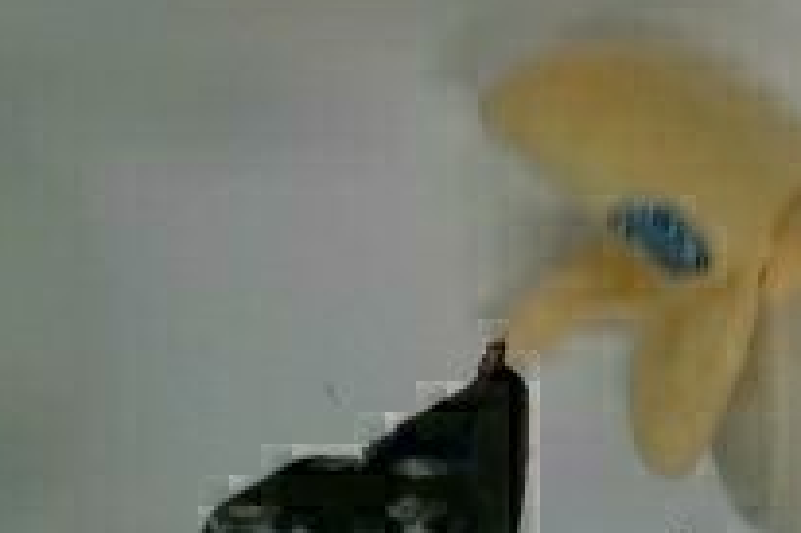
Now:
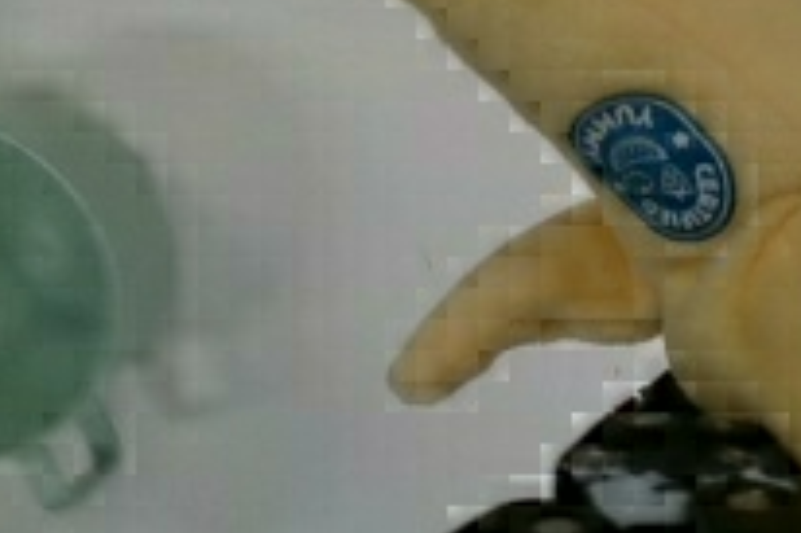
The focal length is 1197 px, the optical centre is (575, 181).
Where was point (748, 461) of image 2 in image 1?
on the gripper
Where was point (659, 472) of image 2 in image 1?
on the gripper
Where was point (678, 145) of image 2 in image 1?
moved
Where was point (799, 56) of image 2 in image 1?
moved
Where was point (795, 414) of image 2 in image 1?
moved
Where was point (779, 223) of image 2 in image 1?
moved
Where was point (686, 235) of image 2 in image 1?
moved
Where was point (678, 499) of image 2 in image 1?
on the gripper
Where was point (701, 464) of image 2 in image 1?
on the gripper
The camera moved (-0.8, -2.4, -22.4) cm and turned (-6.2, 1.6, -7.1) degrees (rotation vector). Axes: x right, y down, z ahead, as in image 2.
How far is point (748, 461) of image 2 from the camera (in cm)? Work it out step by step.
Match in image 1: it moves with the camera, so can't triangulate
Depth ≈ 12.5 cm
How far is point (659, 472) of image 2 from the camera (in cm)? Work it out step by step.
Match in image 1: it moves with the camera, so can't triangulate
Depth ≈ 12.2 cm
